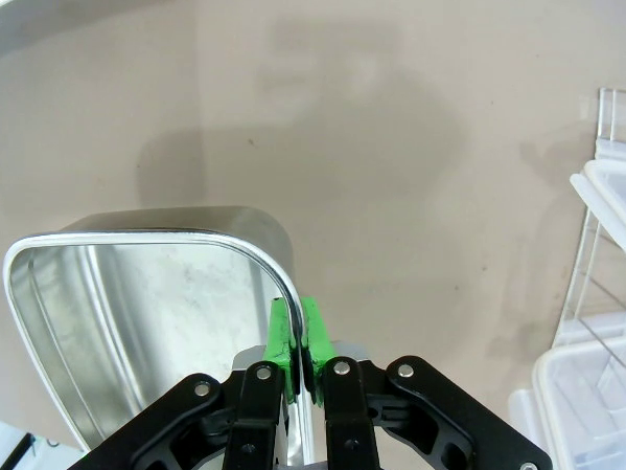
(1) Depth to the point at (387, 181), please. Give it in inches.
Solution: about 10 in
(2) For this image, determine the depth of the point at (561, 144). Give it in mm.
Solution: about 229 mm
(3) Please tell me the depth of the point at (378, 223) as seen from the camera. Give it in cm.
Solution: about 25 cm
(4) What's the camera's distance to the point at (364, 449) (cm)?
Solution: about 7 cm
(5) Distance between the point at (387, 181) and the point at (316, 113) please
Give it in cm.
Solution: about 6 cm
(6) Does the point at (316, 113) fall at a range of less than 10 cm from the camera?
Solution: nope
